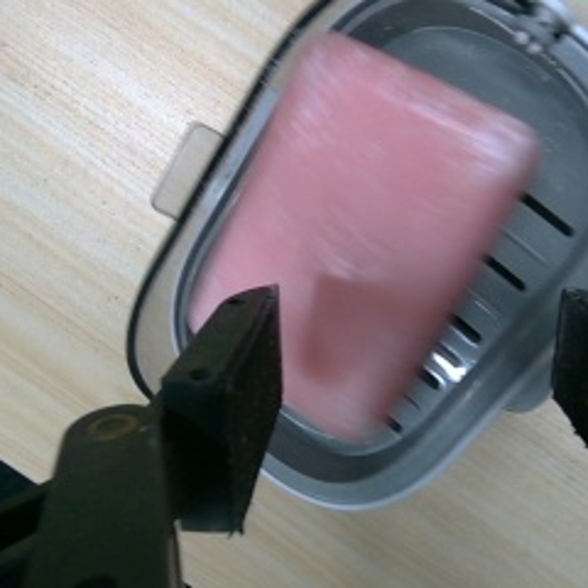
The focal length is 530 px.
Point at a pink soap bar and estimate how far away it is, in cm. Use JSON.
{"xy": [390, 167], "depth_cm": 11.9}
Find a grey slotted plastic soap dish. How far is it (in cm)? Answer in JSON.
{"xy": [488, 55], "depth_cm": 11.7}
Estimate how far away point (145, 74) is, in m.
0.17
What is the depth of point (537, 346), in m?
0.11
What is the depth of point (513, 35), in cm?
10.4
